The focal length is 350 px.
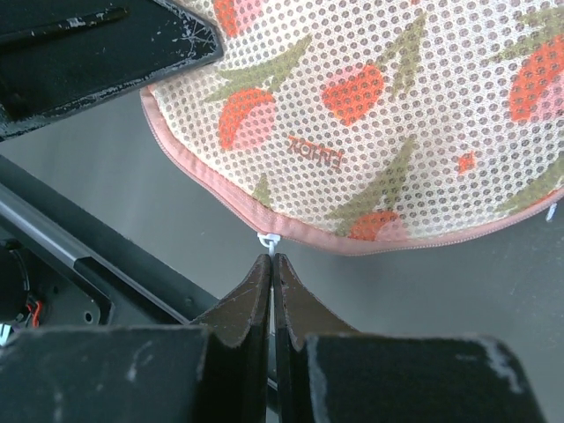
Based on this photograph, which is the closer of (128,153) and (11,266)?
(128,153)

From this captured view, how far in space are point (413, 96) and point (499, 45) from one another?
3.0 centimetres

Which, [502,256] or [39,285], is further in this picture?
[39,285]

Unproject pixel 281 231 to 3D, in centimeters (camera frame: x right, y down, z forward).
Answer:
(0.0, 0.7, 14.5)

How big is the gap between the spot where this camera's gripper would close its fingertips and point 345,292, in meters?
0.050

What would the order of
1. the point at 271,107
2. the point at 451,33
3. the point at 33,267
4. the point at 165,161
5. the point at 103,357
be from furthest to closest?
the point at 33,267 → the point at 165,161 → the point at 271,107 → the point at 451,33 → the point at 103,357

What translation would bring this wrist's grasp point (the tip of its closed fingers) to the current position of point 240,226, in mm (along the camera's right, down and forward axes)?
(-21, -13, 51)

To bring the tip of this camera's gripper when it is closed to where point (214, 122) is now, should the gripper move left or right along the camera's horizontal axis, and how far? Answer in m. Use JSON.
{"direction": "left", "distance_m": 0.025}

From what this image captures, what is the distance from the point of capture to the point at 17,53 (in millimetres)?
105

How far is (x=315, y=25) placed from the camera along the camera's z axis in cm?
12.6

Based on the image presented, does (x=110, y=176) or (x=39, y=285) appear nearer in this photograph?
(x=110, y=176)

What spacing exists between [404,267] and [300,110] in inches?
3.46

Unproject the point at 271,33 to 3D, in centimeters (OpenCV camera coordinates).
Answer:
(-0.4, -6.9, 13.1)

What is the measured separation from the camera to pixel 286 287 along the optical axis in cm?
10.2

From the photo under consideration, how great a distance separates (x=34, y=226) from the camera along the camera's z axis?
284 mm

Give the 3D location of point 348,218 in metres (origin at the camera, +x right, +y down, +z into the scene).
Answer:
(0.027, 0.002, 0.141)

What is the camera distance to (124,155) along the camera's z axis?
0.777 feet

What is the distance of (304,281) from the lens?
0.186m

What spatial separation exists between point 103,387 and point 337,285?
0.515 ft

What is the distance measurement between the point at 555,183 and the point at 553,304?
0.057 meters

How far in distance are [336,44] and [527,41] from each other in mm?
62

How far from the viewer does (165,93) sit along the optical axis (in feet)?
0.497

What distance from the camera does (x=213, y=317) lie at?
81mm

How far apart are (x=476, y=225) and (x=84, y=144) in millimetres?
260

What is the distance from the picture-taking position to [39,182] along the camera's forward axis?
0.944 feet

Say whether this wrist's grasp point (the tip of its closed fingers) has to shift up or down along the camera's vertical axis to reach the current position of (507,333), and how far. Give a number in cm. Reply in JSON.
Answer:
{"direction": "down", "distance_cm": 3.1}

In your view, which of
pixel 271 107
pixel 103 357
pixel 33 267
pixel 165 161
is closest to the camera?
pixel 103 357
